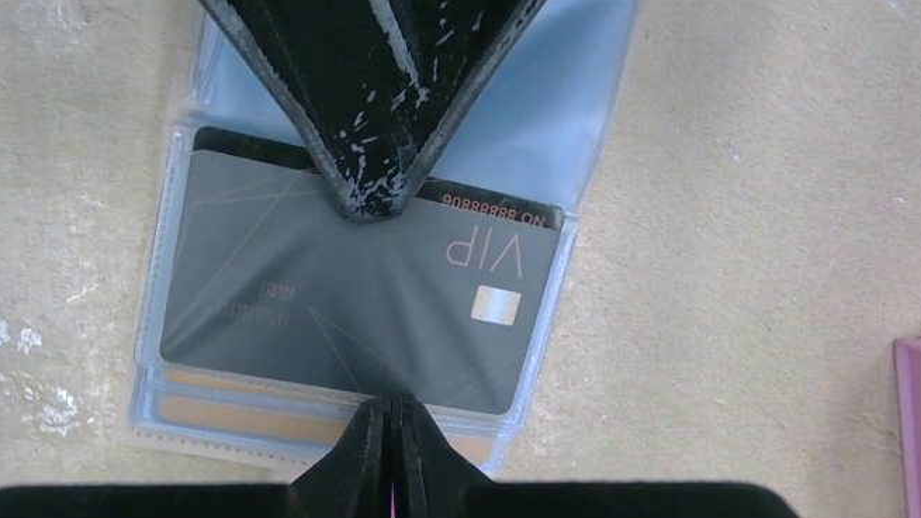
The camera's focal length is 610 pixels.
The side of the gripper that the gold card at column 246, row 420 is on is the left.
The approach depth from the fingertips to the dark grey card at column 357, row 313 is about 1.8 centimetres.
The TCP must translate sideways to align with the dark grey card at column 357, row 313, by 0.8 centimetres left.
The axial distance from the jaws to the gold card at column 246, row 420 is 0.6 centimetres.
